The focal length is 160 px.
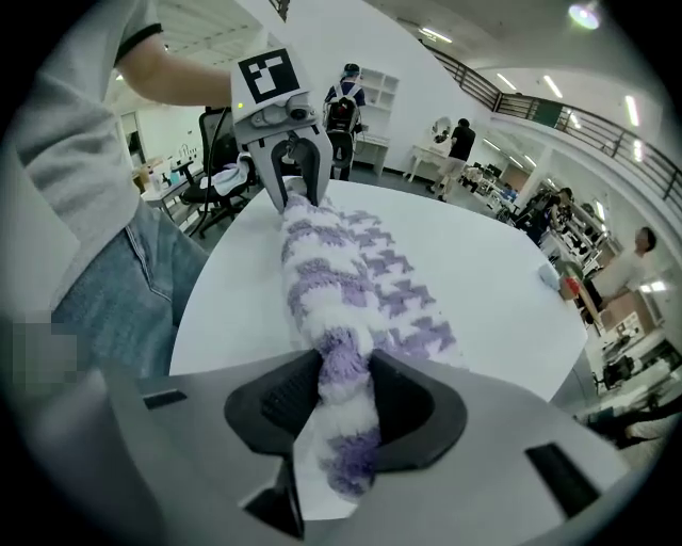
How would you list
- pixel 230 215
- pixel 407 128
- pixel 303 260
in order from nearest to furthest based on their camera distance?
pixel 303 260 < pixel 230 215 < pixel 407 128

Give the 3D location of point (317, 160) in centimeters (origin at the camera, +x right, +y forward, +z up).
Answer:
(-3.6, 19.0, 14.8)

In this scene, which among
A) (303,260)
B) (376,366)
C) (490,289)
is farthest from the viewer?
(490,289)

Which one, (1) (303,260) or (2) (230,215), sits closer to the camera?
(1) (303,260)

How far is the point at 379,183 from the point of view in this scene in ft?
8.724

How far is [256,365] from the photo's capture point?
7.3 centimetres

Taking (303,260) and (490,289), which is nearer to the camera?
(303,260)

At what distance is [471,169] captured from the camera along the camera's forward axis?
3652 millimetres

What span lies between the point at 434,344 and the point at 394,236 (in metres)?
0.185

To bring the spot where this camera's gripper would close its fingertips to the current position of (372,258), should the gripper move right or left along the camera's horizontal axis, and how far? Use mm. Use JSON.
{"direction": "right", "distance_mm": 47}

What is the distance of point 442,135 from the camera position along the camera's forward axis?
8.280 ft

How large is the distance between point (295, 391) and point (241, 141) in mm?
247

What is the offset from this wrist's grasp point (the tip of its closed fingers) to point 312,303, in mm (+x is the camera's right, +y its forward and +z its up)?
(-16, 12, 28)

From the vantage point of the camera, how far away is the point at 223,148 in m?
1.033

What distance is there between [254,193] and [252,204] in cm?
193.5

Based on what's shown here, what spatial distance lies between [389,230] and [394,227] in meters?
0.019

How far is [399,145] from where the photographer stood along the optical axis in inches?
109.07

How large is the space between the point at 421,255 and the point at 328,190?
263mm

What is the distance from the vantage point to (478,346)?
15.9 cm

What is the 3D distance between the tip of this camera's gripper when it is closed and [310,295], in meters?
0.040

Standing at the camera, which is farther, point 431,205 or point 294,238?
point 431,205

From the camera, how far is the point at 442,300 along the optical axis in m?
0.197

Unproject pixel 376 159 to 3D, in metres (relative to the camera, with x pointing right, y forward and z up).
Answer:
(0.688, 2.955, 2.342)

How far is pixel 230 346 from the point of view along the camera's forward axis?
0.132 m

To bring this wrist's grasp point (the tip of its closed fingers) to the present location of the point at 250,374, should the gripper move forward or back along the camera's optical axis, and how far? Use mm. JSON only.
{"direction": "back", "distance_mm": 44}

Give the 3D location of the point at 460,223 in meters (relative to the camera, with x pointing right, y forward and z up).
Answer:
(0.324, 0.379, 0.131)

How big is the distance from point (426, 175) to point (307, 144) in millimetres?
4145
